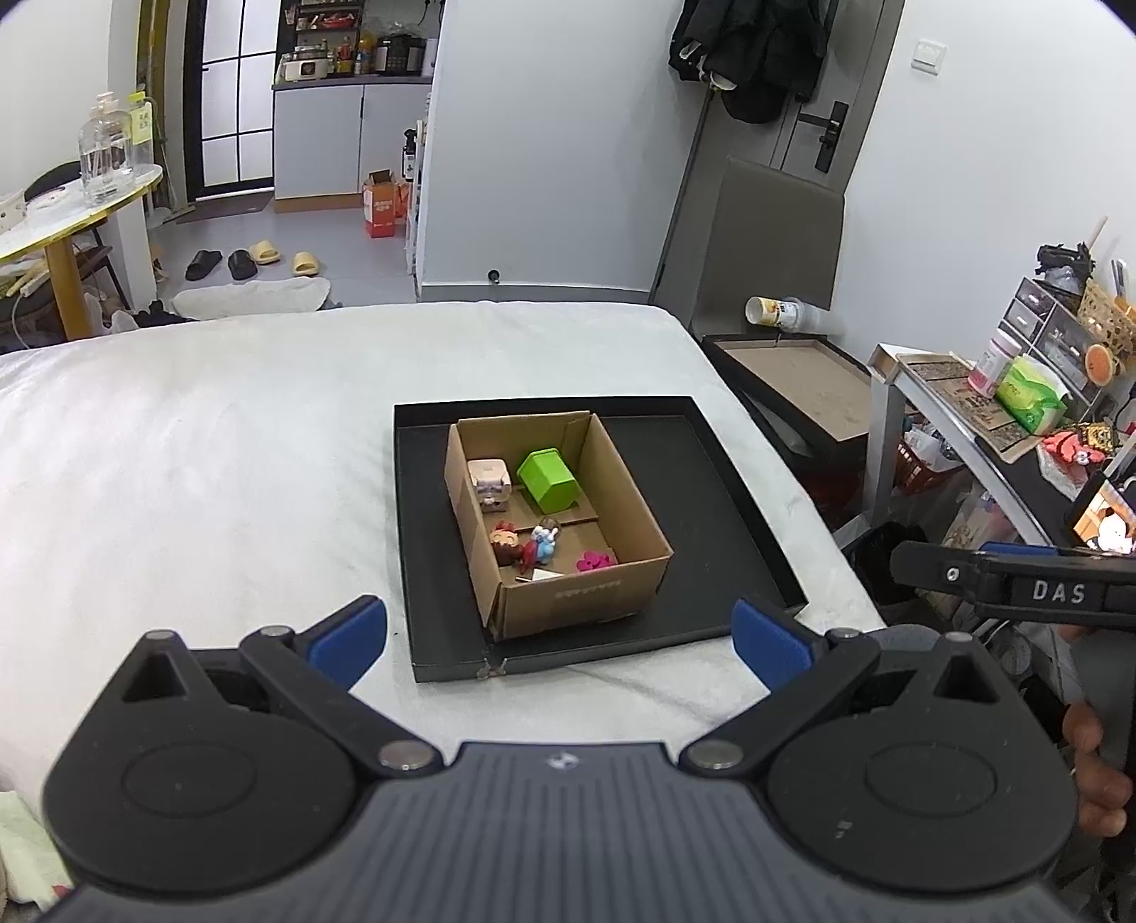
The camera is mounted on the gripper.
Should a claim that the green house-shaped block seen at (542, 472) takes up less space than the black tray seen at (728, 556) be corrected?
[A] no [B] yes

A

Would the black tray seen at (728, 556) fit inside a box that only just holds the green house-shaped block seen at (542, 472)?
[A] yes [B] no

B

